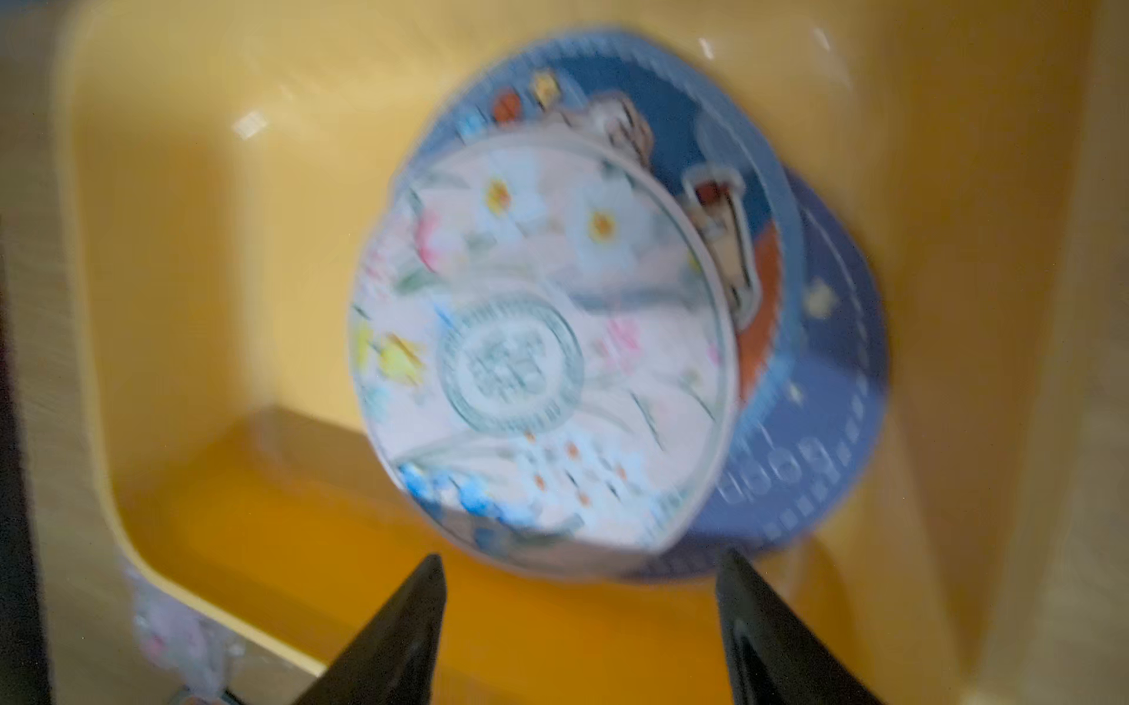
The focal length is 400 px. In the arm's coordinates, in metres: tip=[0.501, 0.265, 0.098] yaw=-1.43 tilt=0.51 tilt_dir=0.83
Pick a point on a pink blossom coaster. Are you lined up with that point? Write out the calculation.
Pink blossom coaster: at (543, 358)
Going straight down, the gripper lands at: (621, 479)
Offset right in the picture ≈ -0.030 m
Offset up in the picture ≈ 0.044 m
Picture right, in the arm's axes = (cos(yaw), sin(yaw)) = (cos(-1.43), sin(-1.43)) = (0.140, -0.990)
Picture up, in the arm's axes = (-sin(yaw), cos(yaw)) = (0.990, 0.140)
Move = offset right · picture right + offset up · picture up = -0.030 · (0.140, -0.990) + 0.044 · (0.990, 0.140) = (0.039, 0.036) m
Goal = tip + move = (0.501, 0.265) + (0.039, 0.036) = (0.540, 0.301) m
Distance to move = √(0.039² + 0.036²) = 0.053 m
Lined up (within 0.02 m)? 0.053 ≥ 0.02, so no
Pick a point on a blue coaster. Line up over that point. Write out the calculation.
Blue coaster: at (801, 453)
Going straight down, the gripper lands at: (621, 479)
Offset right in the picture ≈ 0.063 m
Offset up in the picture ≈ 0.014 m
Picture right, in the arm's axes = (cos(yaw), sin(yaw)) = (cos(-1.43), sin(-1.43)) = (0.140, -0.990)
Picture up, in the arm's axes = (-sin(yaw), cos(yaw)) = (0.990, 0.140)
Move = offset right · picture right + offset up · picture up = 0.063 · (0.140, -0.990) + 0.014 · (0.990, 0.140) = (0.023, -0.060) m
Goal = tip + move = (0.501, 0.265) + (0.023, -0.060) = (0.524, 0.205) m
Distance to move = √(0.023² + (-0.060)²) = 0.064 m
Lined up to begin with (within 0.02 m)? 0.064 ≥ 0.02, so no
